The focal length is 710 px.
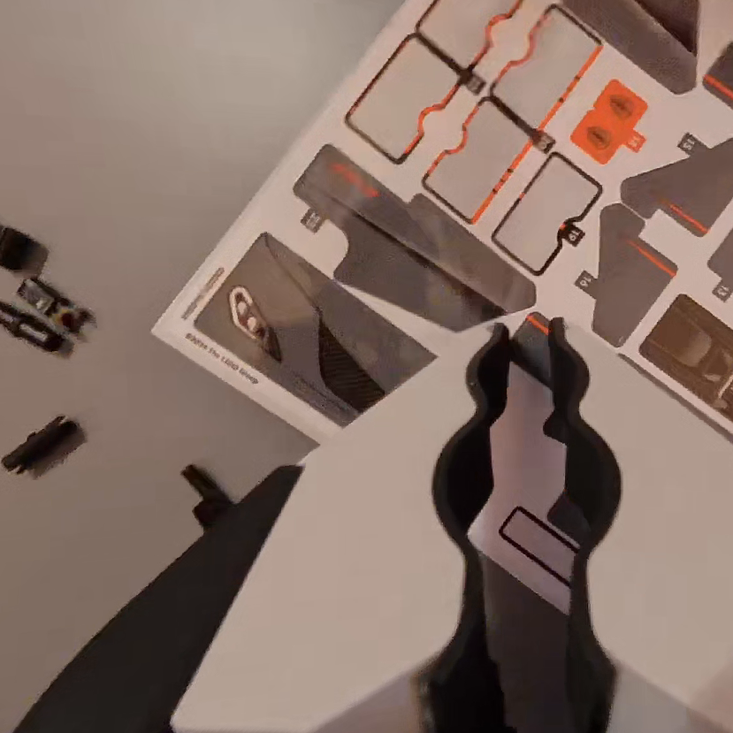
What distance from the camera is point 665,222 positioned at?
0.14 meters

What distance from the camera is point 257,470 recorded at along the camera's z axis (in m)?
0.17

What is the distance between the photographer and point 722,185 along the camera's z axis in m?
0.14

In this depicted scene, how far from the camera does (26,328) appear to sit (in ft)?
0.58

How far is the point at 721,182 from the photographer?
0.14 meters

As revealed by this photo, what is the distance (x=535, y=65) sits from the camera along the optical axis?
0.15 meters

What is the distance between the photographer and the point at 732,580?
70mm

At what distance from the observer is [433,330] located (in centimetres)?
15.6
